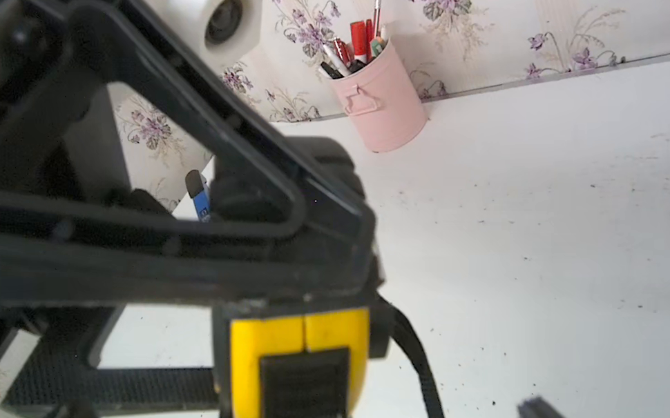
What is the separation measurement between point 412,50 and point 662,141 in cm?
30.8

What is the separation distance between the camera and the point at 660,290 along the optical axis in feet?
1.146

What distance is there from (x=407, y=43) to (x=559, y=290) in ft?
1.207

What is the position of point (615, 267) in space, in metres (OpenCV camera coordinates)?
(0.206, 0.038, 0.373)

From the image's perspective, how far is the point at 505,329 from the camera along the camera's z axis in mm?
383

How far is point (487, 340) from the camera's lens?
38.4cm

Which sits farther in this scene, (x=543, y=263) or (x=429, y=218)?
(x=429, y=218)

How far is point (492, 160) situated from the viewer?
50.7 centimetres

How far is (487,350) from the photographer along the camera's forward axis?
0.379 meters

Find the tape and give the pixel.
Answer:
(295, 377)

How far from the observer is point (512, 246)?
42.7cm

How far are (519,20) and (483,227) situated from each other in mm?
250

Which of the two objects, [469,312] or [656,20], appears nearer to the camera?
[469,312]

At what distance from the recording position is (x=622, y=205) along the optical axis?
40.3 centimetres

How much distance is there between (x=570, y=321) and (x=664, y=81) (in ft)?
0.845

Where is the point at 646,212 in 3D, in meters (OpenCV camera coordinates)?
(0.240, 0.000, 0.389)

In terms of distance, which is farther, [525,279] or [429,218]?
[429,218]

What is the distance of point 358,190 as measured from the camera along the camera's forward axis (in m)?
0.104
